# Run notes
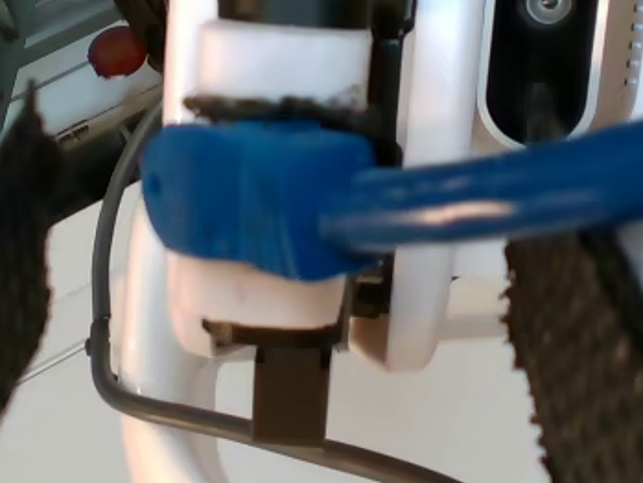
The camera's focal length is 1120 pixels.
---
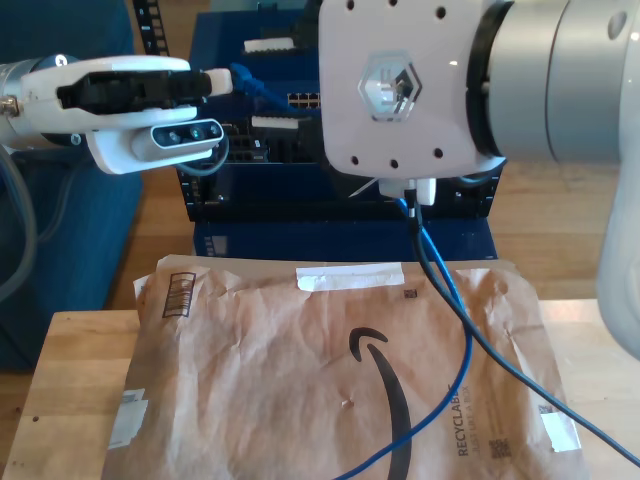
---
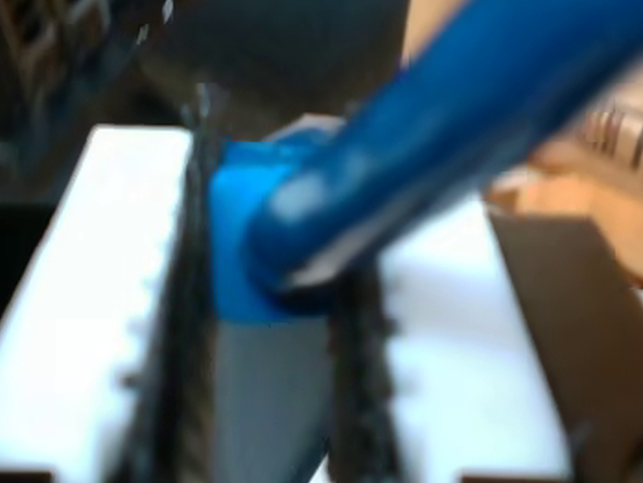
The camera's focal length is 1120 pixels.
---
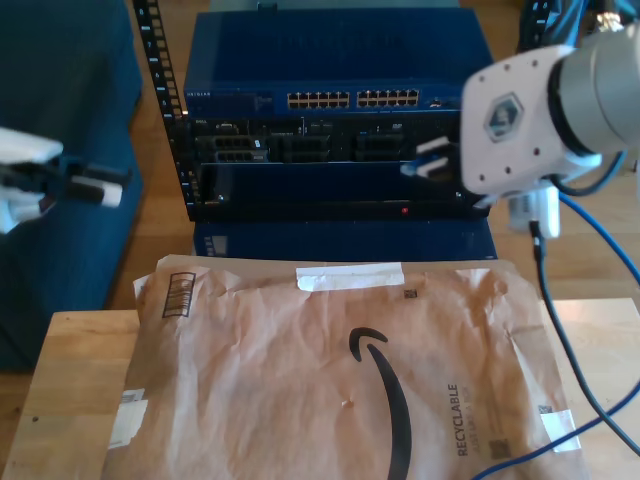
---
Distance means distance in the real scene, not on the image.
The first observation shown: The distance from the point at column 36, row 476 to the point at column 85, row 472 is 0.06 metres.
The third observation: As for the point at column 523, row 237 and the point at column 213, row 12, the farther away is the point at column 213, row 12.
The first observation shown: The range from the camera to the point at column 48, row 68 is 4.78 metres.
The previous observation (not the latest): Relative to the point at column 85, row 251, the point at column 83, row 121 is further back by 0.42 metres.
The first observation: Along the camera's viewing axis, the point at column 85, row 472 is 1.42 metres out.
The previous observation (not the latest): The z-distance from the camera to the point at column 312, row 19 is 1.22 metres.
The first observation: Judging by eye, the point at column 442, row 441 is 1.60 metres from the camera.
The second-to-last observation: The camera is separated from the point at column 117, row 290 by 0.08 metres.
